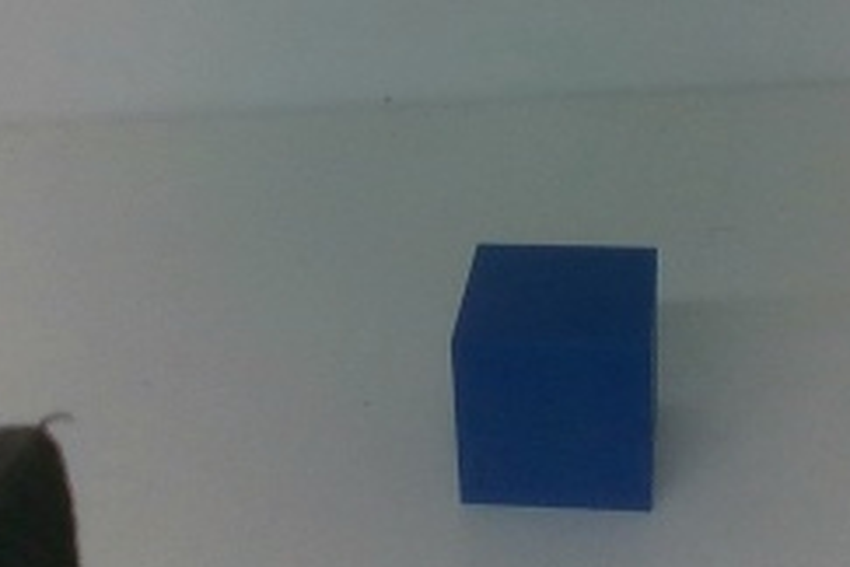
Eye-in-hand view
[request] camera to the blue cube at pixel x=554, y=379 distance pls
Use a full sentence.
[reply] From the lens, the blue cube at pixel x=554, y=379 is about 39.6 cm away.
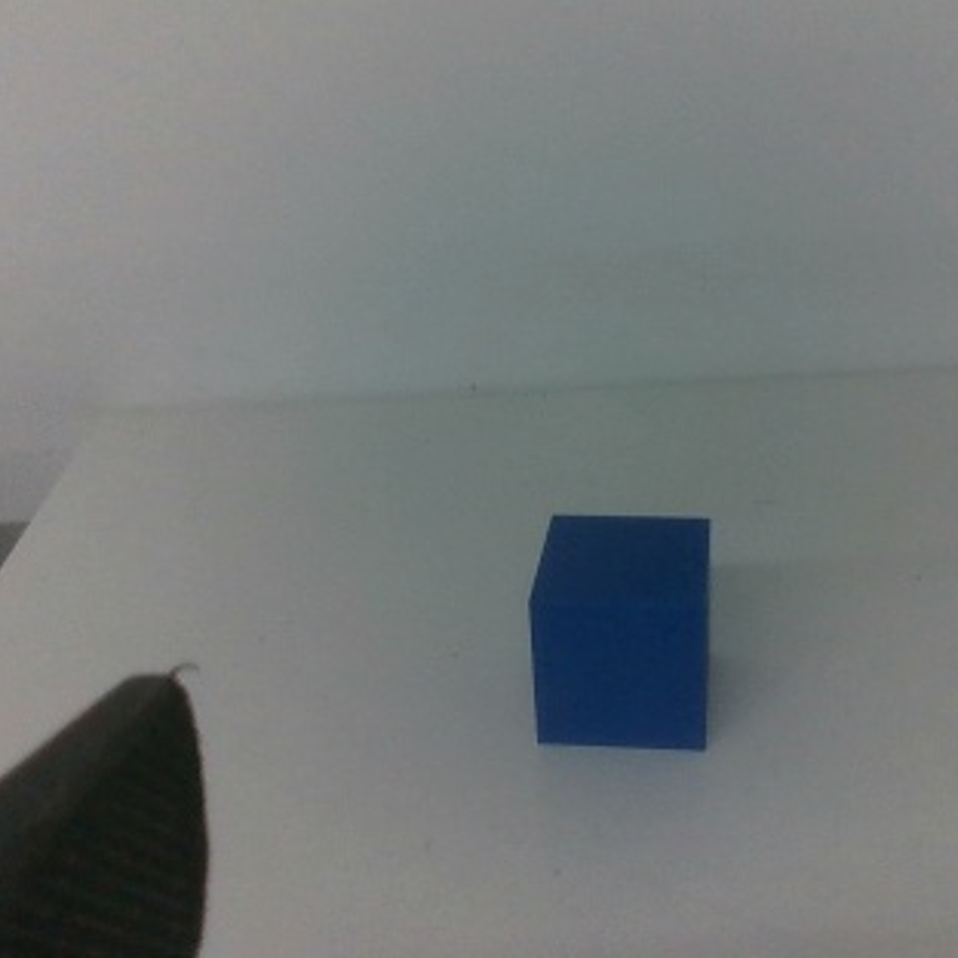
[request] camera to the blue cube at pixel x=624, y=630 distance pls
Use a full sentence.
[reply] From the lens, the blue cube at pixel x=624, y=630 is about 39.5 cm away.
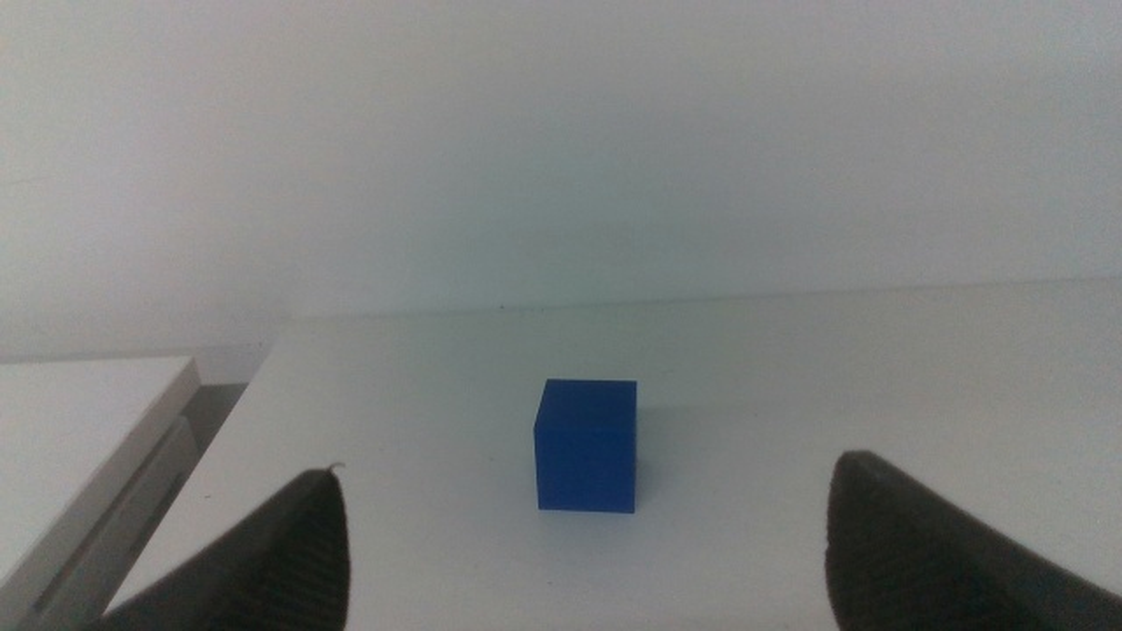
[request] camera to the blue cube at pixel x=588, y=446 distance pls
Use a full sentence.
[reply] From the lens, the blue cube at pixel x=588, y=446 is about 39.5 cm away.
